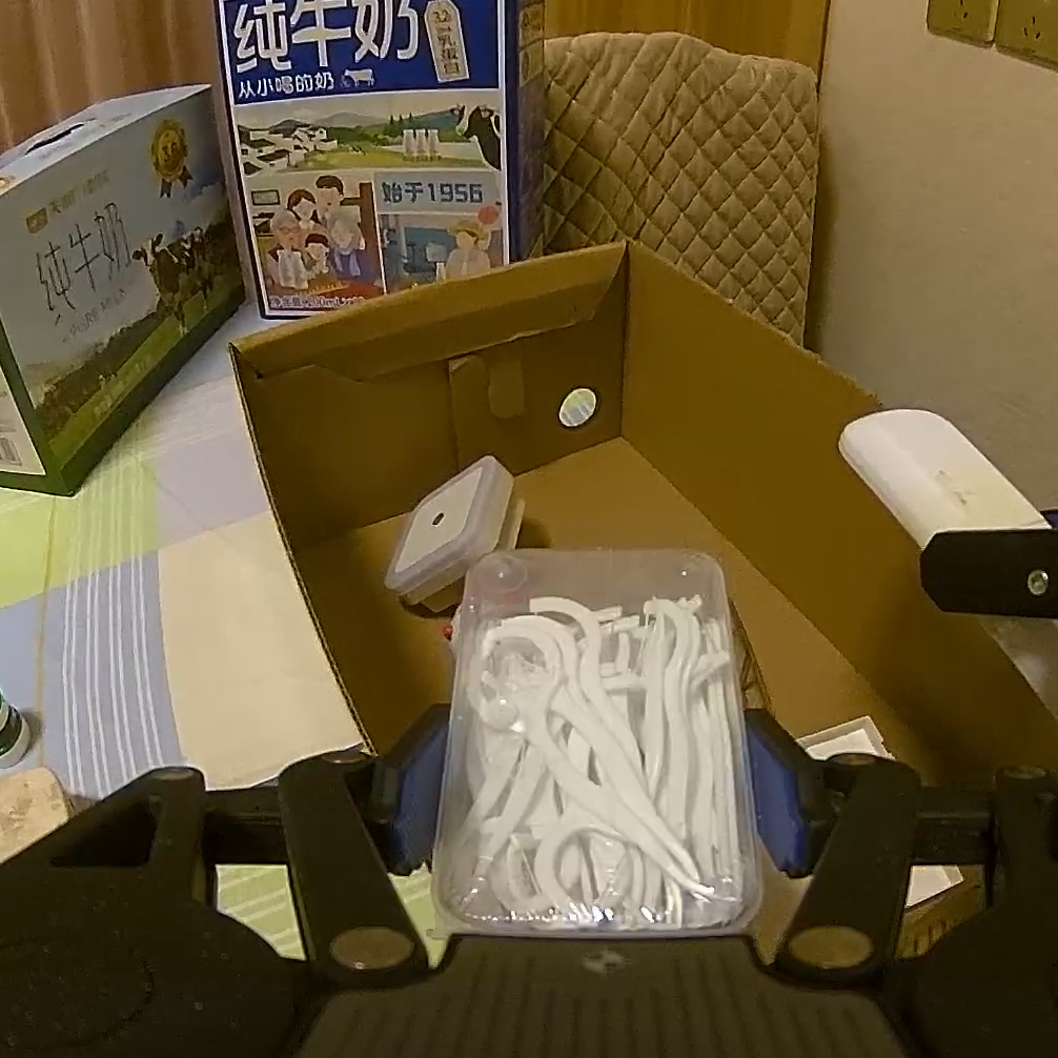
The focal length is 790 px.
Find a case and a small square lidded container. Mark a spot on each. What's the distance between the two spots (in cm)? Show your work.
Case: pixel (934, 479), depth ≈ 18.9 cm
Small square lidded container: pixel (450, 537), depth ≈ 34.6 cm
Offset in the image plane ≈ 15.3 cm
Depth offset = 34.6 - 18.9 = 15.7 cm
Total distance = sqrt(offset in the image plane^2 + depth offset^2) = sqrt(15.3^2 + 15.7^2) = 21.9 cm
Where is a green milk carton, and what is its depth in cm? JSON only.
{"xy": [54, 284], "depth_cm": 38.1}
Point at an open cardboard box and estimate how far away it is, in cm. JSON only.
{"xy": [707, 369], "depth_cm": 37.8}
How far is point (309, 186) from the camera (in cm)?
51.6
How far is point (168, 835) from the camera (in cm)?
7.5
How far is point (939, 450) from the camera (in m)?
0.198
